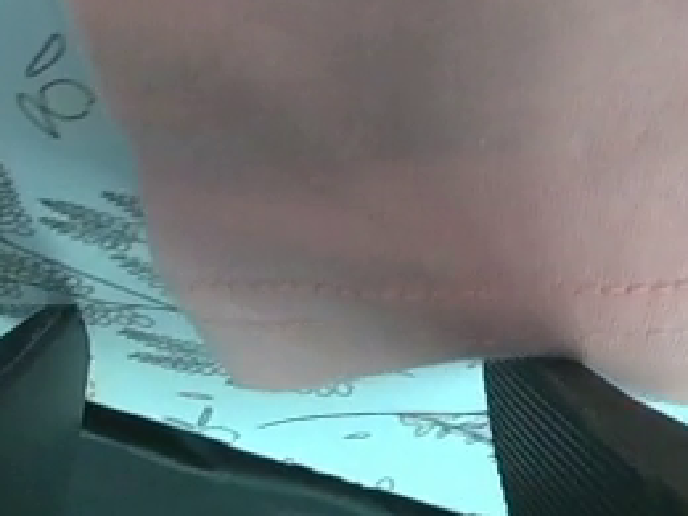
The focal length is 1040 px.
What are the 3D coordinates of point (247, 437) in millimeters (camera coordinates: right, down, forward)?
(-17, 31, 179)

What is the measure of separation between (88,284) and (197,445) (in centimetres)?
5.9

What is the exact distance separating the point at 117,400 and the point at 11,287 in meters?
0.035

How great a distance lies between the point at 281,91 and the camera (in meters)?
0.107

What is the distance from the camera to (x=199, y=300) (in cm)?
14.1

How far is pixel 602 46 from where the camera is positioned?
0.335ft

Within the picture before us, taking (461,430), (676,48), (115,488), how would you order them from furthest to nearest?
(115,488)
(461,430)
(676,48)

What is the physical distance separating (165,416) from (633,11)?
0.105m

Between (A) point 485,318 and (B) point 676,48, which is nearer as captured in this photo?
(B) point 676,48

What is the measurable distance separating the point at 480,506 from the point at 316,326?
77 millimetres

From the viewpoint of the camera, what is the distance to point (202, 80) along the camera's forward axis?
10.6 centimetres

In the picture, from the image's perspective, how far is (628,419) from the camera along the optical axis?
0.337 feet

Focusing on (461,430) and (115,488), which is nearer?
(461,430)

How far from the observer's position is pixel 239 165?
11.7 centimetres

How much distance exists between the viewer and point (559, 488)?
11.2cm

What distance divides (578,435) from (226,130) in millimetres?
48

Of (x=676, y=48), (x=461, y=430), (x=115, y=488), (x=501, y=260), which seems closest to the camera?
(x=676, y=48)

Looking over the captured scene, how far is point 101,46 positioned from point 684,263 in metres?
0.075

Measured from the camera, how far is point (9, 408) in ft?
0.371

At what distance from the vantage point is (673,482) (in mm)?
87

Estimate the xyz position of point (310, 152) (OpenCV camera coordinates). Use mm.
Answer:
(-4, -12, 116)

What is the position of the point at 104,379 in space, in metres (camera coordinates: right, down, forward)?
(-0.037, 0.019, 0.161)

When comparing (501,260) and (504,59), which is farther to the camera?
(501,260)
